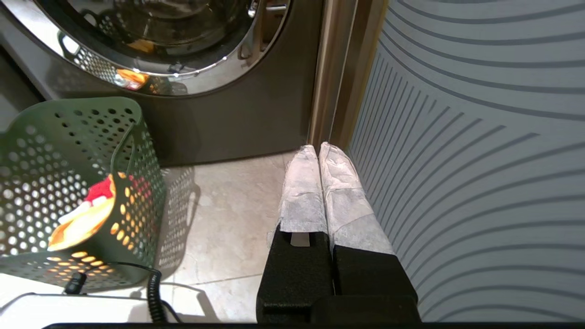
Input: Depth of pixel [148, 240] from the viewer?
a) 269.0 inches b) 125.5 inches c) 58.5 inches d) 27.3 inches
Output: d
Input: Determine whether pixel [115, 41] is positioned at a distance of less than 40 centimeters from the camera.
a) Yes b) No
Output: b
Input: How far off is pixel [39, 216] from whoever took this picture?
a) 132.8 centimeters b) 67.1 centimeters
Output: b
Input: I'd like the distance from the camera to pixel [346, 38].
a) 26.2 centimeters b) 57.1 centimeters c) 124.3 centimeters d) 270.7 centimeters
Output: a
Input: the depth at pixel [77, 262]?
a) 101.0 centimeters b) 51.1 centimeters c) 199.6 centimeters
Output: b
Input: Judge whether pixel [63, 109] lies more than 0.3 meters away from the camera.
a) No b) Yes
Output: b
